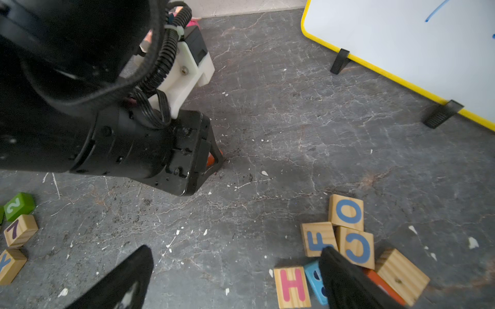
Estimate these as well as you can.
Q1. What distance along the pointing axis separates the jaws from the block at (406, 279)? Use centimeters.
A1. around 3.0 centimeters

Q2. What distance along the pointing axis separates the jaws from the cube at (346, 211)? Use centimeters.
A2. around 7.7 centimeters

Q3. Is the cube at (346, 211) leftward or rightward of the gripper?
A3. right

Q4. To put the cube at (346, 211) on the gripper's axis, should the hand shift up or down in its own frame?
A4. down

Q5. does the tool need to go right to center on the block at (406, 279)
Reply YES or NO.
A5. YES

